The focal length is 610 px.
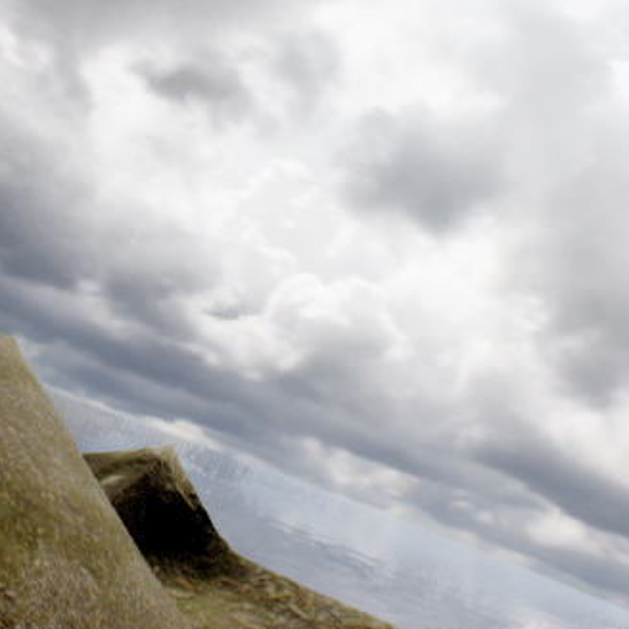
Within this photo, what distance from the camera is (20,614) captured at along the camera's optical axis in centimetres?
603

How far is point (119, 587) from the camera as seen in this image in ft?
26.8

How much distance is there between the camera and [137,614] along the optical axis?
8.16m

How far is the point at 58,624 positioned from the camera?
6445 millimetres

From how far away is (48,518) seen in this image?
759 cm

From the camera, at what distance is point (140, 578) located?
9296 mm

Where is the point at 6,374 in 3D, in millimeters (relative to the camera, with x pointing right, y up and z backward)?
(-5239, -1020, -9804)

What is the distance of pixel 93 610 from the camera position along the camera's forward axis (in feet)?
23.5

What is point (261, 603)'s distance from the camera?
87.3 feet

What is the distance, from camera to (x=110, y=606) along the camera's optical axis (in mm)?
7595
